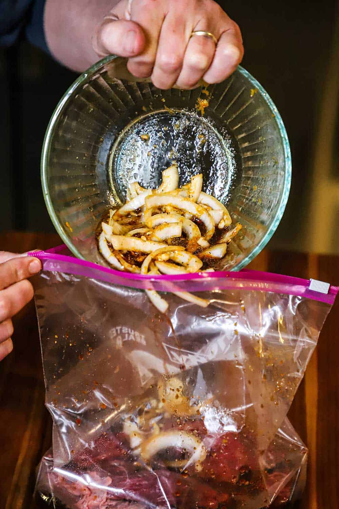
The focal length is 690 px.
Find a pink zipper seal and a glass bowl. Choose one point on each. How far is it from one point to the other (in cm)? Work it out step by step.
Pink zipper seal: pixel (186, 281), depth ≈ 54.5 cm
Glass bowl: pixel (172, 135), depth ≈ 64.4 cm
Difference in the image plane ≈ 13.3 cm
Depth difference = 64.4 − 54.5 = 9.9 cm
Distance = √(difference in the image plane² + depth difference²) = √(13.3² + 9.9²) = 16.6 cm
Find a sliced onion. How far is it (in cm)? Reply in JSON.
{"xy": [183, 207], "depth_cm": 61.5}
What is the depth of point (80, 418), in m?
0.60
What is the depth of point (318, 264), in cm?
76.7
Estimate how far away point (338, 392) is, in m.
0.67
